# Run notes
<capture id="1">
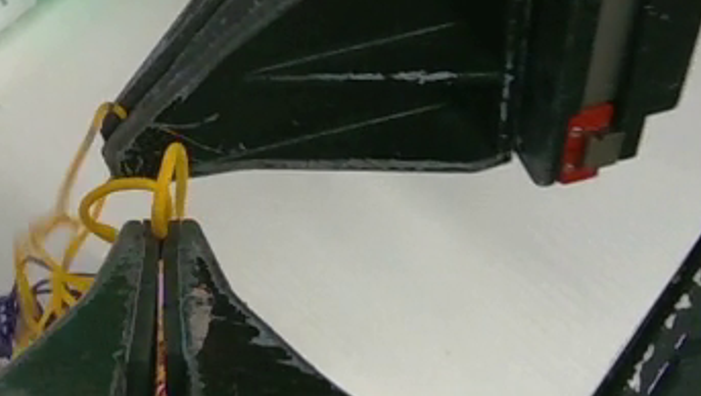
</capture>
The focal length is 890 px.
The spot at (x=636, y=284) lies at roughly 450 millimetres from the camera.
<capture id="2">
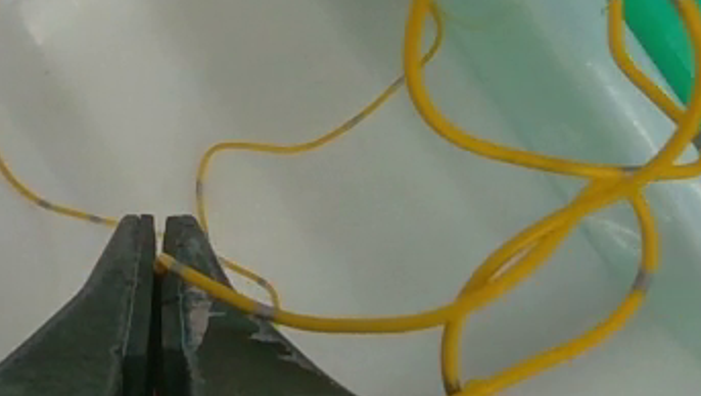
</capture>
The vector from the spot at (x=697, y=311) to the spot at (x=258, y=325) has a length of 143 millimetres.
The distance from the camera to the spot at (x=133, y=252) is 119 millimetres.
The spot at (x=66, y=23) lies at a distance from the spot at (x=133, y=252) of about 109 millimetres.
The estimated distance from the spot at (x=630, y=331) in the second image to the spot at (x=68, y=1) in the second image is 155 millimetres.
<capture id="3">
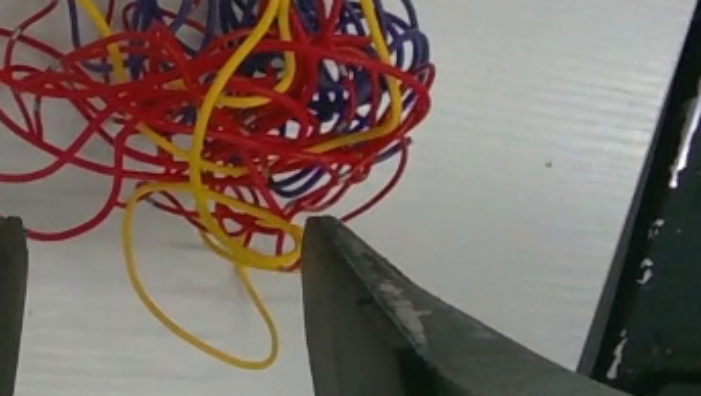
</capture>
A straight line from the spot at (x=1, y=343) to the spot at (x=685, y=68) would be 235 millimetres long.
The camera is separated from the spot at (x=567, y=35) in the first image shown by 148 millimetres.
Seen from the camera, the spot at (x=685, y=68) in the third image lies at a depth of 291 millimetres.
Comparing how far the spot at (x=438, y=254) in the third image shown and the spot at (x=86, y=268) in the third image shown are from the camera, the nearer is the spot at (x=86, y=268) in the third image shown.
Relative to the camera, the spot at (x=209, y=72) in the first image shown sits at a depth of 163 millimetres.
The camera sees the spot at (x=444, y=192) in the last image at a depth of 277 millimetres.
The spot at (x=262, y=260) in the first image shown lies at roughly 398 millimetres from the camera.
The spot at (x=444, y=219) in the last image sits 281 millimetres from the camera.
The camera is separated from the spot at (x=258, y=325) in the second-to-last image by 97 millimetres.
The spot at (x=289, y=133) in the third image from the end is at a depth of 179 millimetres.
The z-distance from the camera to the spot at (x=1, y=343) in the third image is 119 millimetres.
